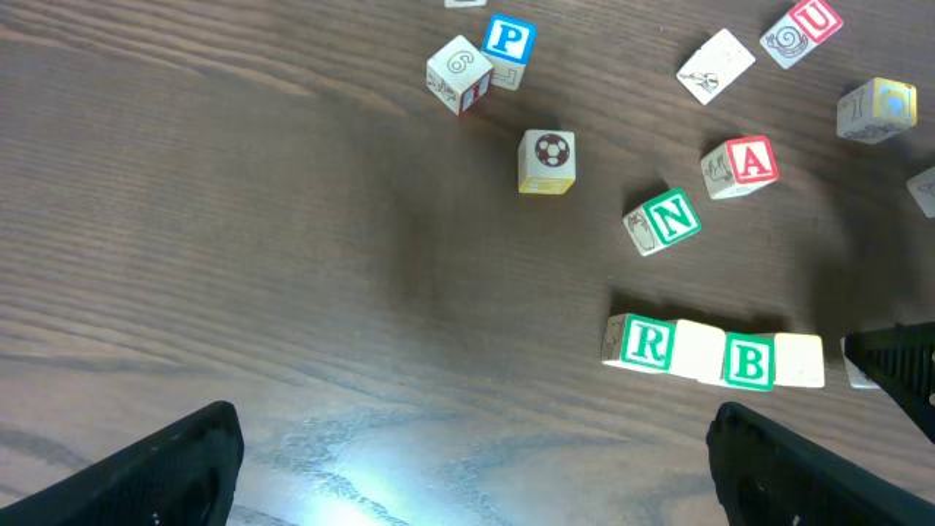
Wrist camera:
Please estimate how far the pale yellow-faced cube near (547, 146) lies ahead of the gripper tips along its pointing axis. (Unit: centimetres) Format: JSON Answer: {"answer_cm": 21.5}
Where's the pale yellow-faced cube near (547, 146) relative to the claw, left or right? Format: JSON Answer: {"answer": "right"}
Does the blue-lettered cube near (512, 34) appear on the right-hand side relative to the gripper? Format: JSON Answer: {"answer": true}
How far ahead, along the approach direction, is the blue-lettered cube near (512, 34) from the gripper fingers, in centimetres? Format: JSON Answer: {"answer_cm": 25.9}
